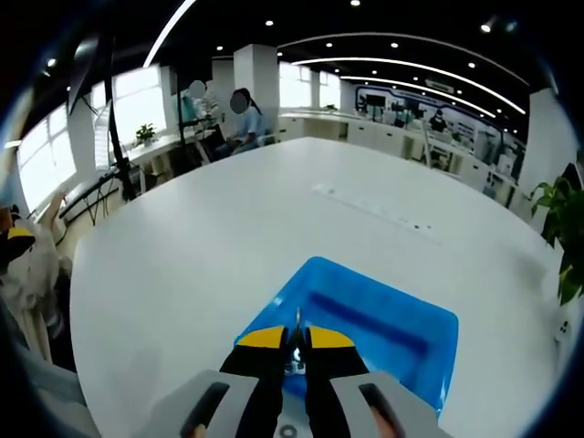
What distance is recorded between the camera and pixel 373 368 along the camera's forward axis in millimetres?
141

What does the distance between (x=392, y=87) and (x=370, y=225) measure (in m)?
6.17

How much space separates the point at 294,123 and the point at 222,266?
3.19 meters

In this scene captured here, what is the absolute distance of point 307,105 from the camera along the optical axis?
491.0 cm

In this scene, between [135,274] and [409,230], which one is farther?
[409,230]

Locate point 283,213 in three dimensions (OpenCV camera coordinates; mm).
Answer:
(-22, -37, 356)

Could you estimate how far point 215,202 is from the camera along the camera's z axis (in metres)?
0.40

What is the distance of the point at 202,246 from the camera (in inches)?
11.07

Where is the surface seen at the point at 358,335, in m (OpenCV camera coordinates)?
(0.065, 0.106, 0.171)

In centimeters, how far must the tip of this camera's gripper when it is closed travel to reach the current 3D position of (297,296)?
5.5

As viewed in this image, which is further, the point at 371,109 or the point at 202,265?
the point at 371,109

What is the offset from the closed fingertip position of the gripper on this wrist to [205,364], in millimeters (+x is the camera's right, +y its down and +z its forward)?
(-93, 69, 18)

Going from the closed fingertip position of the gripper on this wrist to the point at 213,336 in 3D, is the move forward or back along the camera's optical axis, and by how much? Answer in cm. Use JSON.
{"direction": "forward", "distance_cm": 4.5}

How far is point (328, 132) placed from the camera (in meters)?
3.20

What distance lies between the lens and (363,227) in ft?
1.05

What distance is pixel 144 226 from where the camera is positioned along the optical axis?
1.073 feet

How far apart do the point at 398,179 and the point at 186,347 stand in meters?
0.63

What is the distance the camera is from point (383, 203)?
38.8 cm

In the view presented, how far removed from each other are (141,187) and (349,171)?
185.9 cm

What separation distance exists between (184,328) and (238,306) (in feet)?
0.24

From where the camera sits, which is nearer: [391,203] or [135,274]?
[135,274]

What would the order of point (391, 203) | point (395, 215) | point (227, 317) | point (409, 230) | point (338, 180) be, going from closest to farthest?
point (227, 317), point (409, 230), point (395, 215), point (391, 203), point (338, 180)

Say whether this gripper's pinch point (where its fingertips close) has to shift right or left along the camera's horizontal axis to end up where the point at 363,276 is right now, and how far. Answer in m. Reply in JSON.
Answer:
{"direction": "right", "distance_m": 0.060}

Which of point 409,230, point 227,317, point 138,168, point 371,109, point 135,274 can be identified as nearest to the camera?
point 227,317

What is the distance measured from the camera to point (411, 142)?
2.31m

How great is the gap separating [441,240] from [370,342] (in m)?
0.26

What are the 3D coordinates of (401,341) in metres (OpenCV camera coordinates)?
(0.113, 0.116, 0.158)
